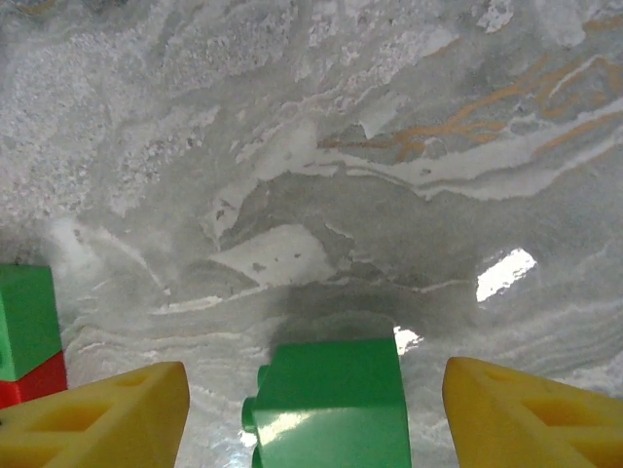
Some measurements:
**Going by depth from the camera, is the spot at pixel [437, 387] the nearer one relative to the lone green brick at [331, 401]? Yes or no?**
No

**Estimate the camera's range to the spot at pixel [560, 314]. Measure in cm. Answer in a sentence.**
The distance from the camera to the spot at pixel [560, 314] is 11.1 centimetres.

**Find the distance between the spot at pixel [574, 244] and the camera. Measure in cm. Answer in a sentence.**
The range from the camera to the spot at pixel [574, 244] is 10.6 centimetres.

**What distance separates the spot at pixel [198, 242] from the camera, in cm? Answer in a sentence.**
The camera is separated from the spot at pixel [198, 242] by 12.0 centimetres.

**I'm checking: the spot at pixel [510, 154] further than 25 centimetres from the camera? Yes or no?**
No

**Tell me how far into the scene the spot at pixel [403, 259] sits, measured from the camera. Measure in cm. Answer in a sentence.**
From where the picture was taken, the spot at pixel [403, 259] is about 11.3 centimetres away.

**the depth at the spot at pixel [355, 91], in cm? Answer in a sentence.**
The camera's distance to the spot at pixel [355, 91] comes out to 10.4 centimetres.

